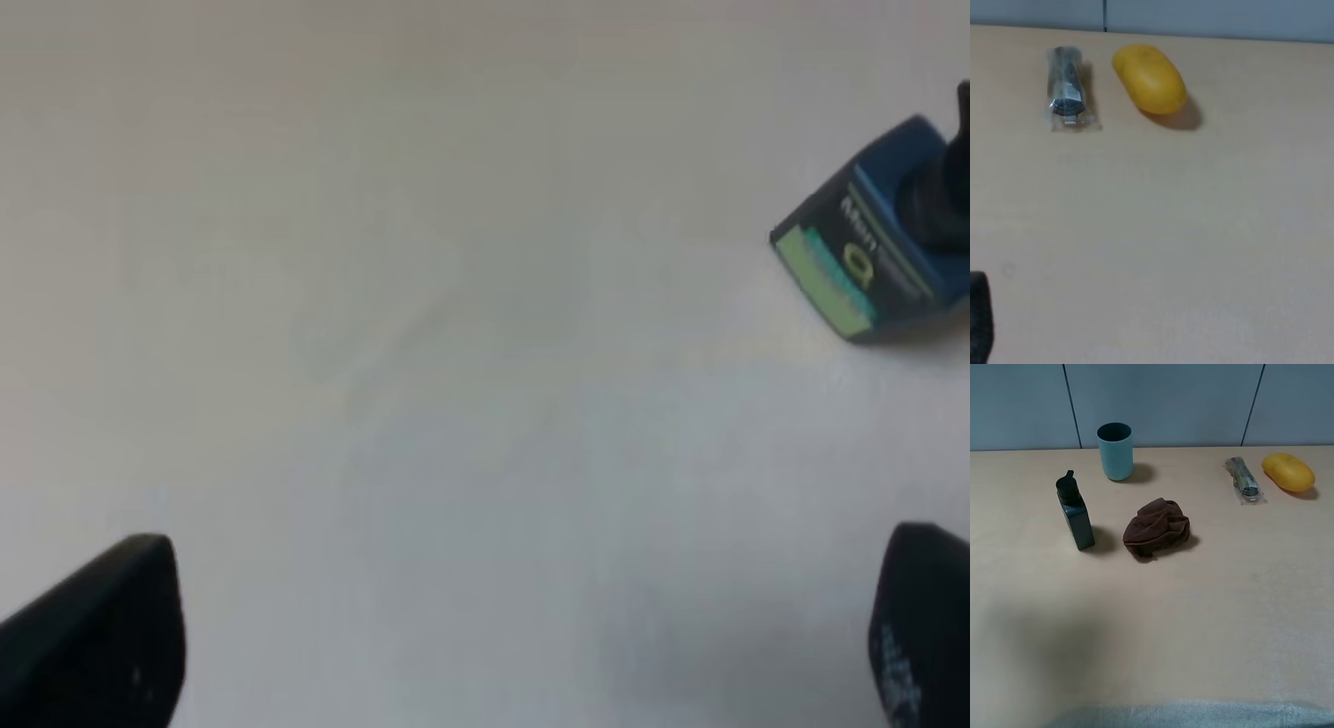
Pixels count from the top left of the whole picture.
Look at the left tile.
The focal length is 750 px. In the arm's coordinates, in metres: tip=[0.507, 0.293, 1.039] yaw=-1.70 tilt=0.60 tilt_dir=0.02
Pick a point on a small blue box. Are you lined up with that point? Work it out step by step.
Small blue box: pixel (870, 228)
Spot straight below the gripper: (536, 536)
Gap right in the picture ≈ 0.130 m
Gap up in the picture ≈ 0.120 m
Picture right, in the arm's axes = (cos(yaw), sin(yaw)) = (cos(-1.70), sin(-1.70)) = (-0.129, -0.992)
Picture up, in the arm's axes = (-sin(yaw), cos(yaw)) = (0.992, -0.129)
Move = gap right × picture right + gap up × picture up = 0.130 × (-0.129, -0.992) + 0.120 × (0.992, -0.129) = (0.102, -0.144) m
Target = tip + move = (0.507, 0.293) + (0.102, -0.144) = (0.609, 0.149) m
Length of the move = √(0.102² + (-0.144)²) = 0.176 m
Lined up (within 0.02 m)? 0.176 ≥ 0.02, so no
